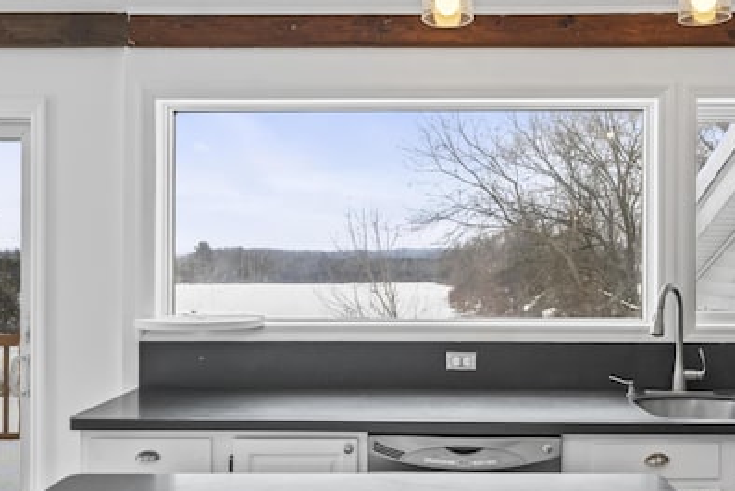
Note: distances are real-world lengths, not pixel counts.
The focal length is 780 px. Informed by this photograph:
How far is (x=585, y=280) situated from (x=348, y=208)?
109cm

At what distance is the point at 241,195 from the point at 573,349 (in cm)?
159

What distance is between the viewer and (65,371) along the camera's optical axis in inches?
132

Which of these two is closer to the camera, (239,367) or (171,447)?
(171,447)

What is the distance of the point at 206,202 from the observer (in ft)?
11.7

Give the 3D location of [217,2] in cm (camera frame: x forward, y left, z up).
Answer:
(328, 60, 99)

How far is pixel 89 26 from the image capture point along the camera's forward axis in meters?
3.35

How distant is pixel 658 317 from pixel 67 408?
2423 millimetres

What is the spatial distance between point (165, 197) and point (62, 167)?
1.39 feet

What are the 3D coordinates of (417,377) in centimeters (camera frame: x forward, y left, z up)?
(324, -21, -55)

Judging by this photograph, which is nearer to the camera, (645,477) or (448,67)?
(645,477)

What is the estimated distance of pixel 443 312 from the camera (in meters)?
3.42

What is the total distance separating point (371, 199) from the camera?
350cm

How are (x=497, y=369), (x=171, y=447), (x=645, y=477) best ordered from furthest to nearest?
(x=497, y=369) → (x=171, y=447) → (x=645, y=477)

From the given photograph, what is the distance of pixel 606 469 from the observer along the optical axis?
2551mm

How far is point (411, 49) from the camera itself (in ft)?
10.7

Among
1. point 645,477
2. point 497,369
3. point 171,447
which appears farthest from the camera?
point 497,369

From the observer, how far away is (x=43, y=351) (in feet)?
11.0

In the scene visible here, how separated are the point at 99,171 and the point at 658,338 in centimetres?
241

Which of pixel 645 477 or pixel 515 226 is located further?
pixel 515 226

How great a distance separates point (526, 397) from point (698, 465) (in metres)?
0.71

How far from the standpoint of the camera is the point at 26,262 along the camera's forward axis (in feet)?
11.4

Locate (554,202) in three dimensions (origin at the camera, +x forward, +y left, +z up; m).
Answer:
(3.39, -0.82, 0.19)
